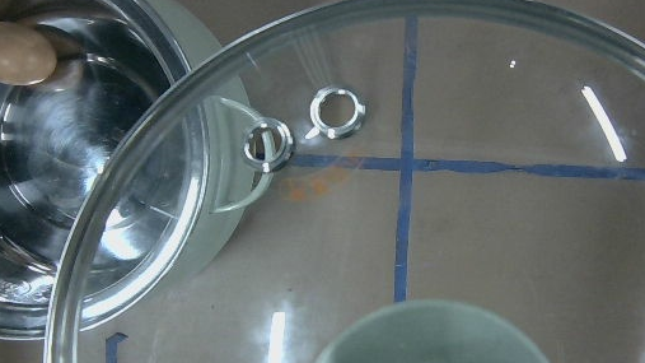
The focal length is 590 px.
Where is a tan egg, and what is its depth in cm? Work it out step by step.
Pixel: (14, 54)
Endpoints: (16, 24), (16, 84)
Size in pixels = 84 - 24 = 60 px
Physical size ≈ 4.0 cm
Distance = focal length * physical size / size in pixels = 590 * 4.0 / 60 = 39.3 cm
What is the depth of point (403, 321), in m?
0.157
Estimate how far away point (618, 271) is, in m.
0.491
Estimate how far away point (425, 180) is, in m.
0.482
